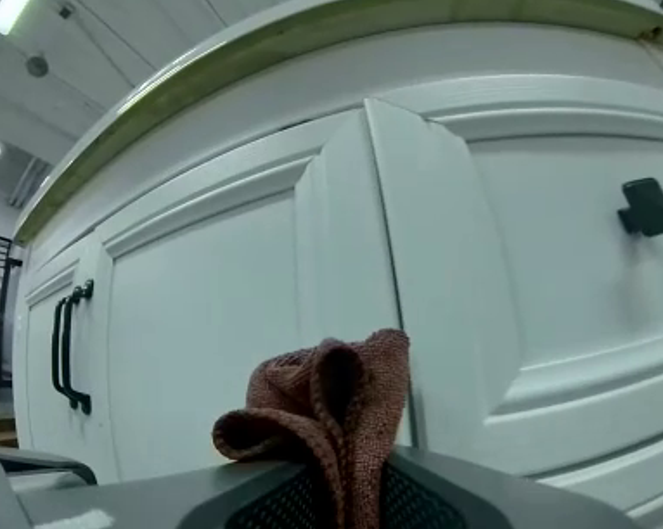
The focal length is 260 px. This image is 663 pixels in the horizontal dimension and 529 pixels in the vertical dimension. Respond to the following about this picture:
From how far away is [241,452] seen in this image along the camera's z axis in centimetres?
7.5

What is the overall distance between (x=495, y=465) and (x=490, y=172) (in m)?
0.145

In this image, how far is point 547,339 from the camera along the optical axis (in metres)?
0.092

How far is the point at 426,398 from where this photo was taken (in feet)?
0.328

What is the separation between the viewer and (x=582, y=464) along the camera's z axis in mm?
64

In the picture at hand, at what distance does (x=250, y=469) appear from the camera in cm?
6.5

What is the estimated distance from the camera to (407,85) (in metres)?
0.160

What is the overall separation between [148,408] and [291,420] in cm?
15.2

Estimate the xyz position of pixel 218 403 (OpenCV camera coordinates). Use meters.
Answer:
(-0.069, 0.079, 0.136)

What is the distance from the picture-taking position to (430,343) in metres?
0.107

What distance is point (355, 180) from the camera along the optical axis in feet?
0.477

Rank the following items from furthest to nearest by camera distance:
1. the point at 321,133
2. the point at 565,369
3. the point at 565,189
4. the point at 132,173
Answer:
the point at 132,173 → the point at 321,133 → the point at 565,189 → the point at 565,369

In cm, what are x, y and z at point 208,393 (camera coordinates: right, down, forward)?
(-7.7, 7.5, 14.0)

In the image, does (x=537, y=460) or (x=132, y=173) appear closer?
(x=537, y=460)

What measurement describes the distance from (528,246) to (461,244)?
0.113ft

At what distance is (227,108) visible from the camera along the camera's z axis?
21.4 cm

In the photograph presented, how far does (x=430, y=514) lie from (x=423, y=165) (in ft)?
0.493

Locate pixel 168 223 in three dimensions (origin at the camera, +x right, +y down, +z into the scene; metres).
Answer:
(-0.126, -0.035, 0.194)

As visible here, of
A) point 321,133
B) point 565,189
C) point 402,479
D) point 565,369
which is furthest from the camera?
point 321,133

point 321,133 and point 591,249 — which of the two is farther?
point 321,133

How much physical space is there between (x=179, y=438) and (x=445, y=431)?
166 millimetres

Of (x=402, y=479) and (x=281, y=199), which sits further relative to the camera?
(x=281, y=199)

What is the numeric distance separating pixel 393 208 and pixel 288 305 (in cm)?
7.5
